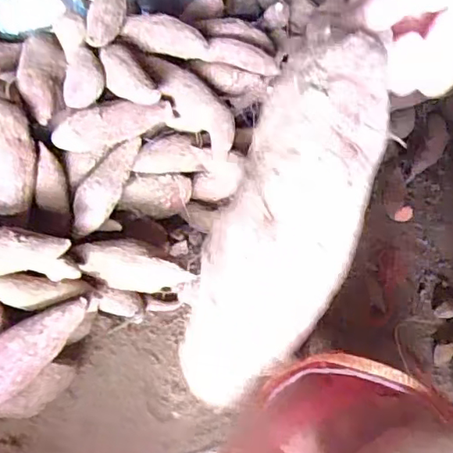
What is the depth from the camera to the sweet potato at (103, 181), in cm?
72.6
